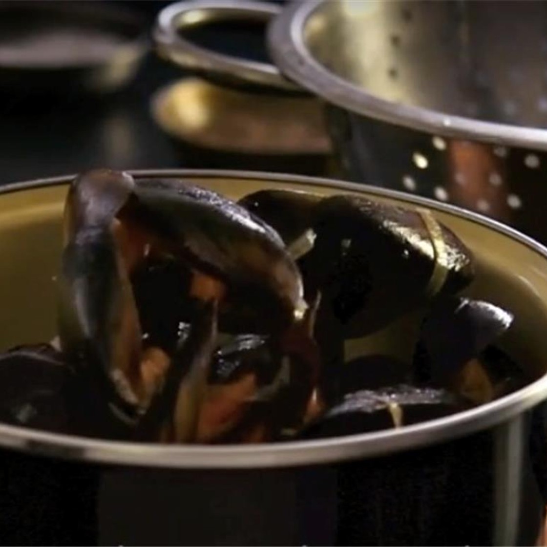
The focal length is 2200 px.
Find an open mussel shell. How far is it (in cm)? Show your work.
Position in the image: (368, 254)
Endpoints: (241, 201), (462, 287)
Size in pixels = sqrt((462 - 241)**2 + (287 - 201)**2) = 237 px
Real size ~ 7.0 cm
Distance from the camera = focal length * real size / size in pixels = 2200 * 7.0 / 237 = 65.0 cm
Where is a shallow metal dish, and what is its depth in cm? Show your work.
Position in the image: (241, 127)
Endpoints: (151, 109), (328, 145)
Size in pixels = sqrt((328 - 151)**2 + (145 - 109)**2) = 181 px
Real size ~ 9.7 cm
Distance from the camera = focal length * real size / size in pixels = 2200 * 9.7 / 181 = 117.9 cm
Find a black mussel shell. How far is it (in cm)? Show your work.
Position in the image: (99, 287)
Endpoints: (89, 171), (112, 398)
Size in pixels = sqrt((112 - 89)**2 + (398 - 171)**2) = 228 px
Real size ~ 6.2 cm
Distance from the camera = focal length * real size / size in pixels = 2200 * 6.2 / 228 = 59.8 cm
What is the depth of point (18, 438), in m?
0.548
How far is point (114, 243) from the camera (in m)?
0.610
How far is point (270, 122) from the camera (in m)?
1.191
